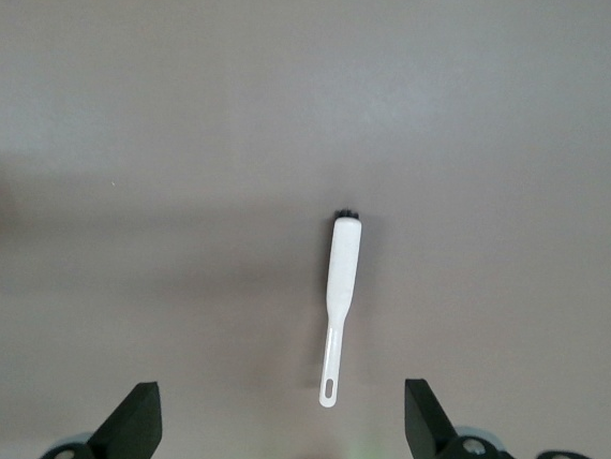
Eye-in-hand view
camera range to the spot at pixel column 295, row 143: 61 centimeters
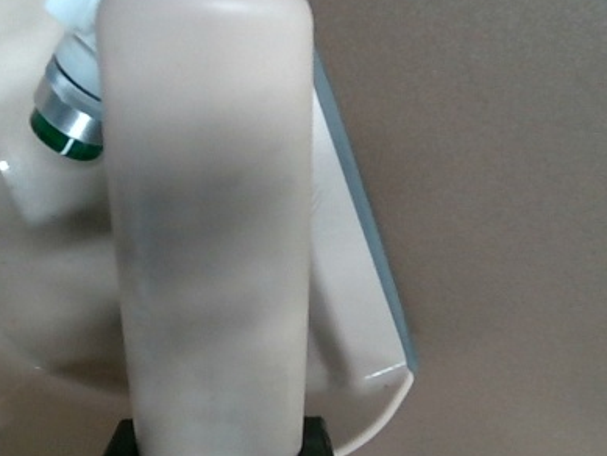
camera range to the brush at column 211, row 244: 12 centimeters
